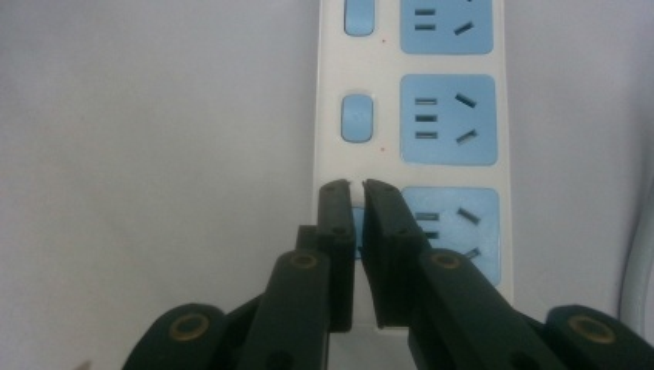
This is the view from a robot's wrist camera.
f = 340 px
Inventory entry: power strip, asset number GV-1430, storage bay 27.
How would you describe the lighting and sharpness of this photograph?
The lighting is dull and the image is somewhat soft and grainy.
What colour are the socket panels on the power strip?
Light blue
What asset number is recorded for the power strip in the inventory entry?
The recorded asset number is GV-1430.
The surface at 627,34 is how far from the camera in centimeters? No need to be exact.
15
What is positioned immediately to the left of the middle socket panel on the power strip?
A rocker switch is next to the middle socket panel on its left.
